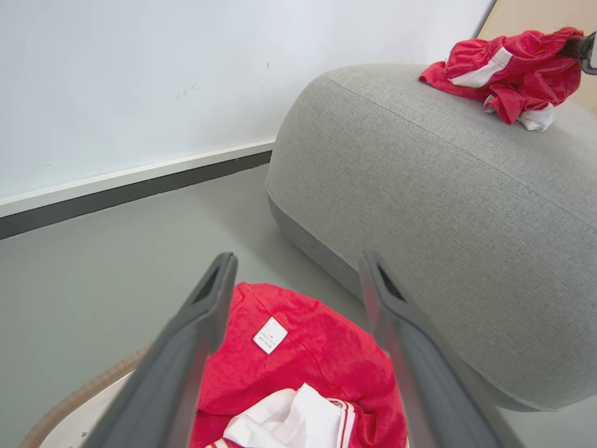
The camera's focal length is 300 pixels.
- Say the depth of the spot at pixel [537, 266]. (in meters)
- 0.319 m.
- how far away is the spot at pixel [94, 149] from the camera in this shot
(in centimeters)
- 49.1 cm.
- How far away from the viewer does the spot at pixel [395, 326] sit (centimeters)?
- 7.9 cm.
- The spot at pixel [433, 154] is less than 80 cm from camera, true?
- Yes.
